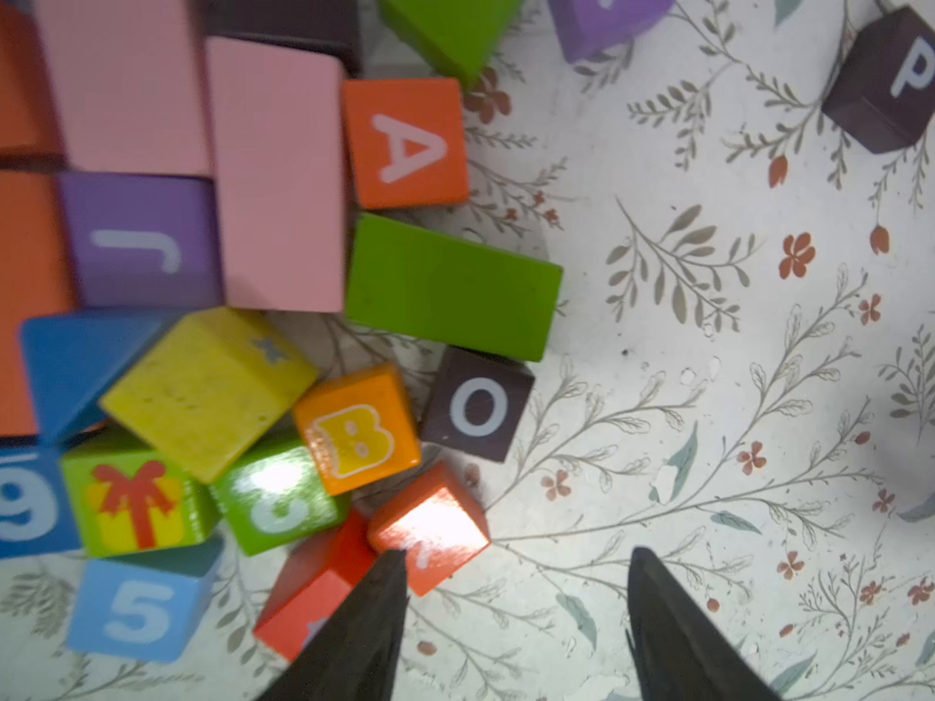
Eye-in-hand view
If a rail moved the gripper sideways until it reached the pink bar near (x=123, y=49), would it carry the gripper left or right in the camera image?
Left.
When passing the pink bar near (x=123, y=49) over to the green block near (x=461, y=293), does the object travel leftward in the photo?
No.
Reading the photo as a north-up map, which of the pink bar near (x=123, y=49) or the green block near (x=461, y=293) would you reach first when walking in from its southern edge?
The green block.
